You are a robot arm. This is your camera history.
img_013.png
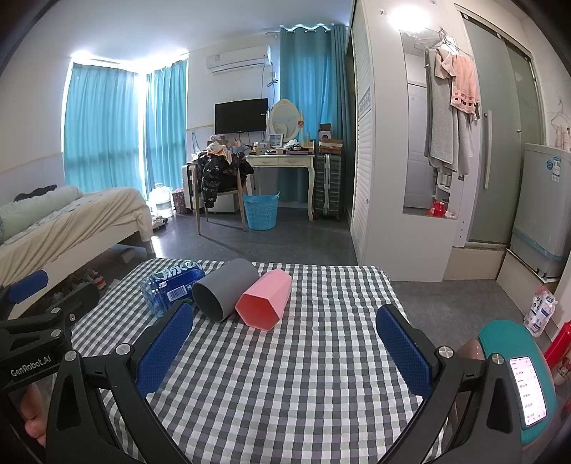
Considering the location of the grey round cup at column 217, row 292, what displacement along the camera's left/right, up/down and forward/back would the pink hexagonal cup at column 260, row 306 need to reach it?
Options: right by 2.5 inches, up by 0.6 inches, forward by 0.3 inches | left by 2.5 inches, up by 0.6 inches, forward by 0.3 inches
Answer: left by 2.5 inches, up by 0.6 inches, forward by 0.3 inches
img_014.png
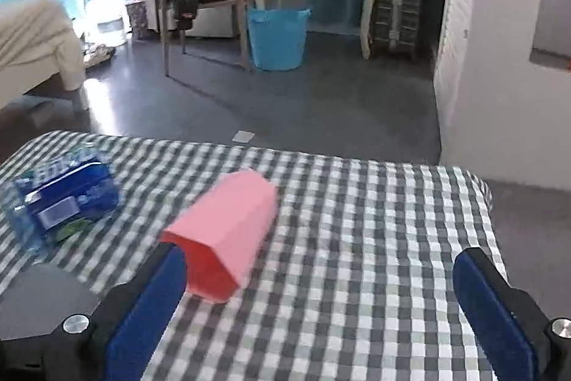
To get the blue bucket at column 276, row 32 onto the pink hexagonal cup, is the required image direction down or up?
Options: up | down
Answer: down
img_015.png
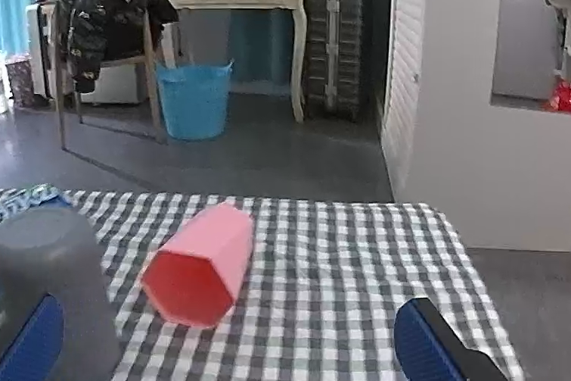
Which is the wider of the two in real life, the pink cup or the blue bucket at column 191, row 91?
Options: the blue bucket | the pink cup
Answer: the blue bucket
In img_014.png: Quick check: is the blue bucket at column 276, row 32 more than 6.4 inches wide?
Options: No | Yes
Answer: Yes
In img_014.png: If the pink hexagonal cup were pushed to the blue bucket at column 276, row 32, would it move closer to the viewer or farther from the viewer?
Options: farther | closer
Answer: farther
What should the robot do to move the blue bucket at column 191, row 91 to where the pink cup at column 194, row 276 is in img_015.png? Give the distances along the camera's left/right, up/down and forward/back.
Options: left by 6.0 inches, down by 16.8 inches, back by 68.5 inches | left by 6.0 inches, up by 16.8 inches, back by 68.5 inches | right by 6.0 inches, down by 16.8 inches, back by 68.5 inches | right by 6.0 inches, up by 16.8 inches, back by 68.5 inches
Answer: right by 6.0 inches, down by 16.8 inches, back by 68.5 inches
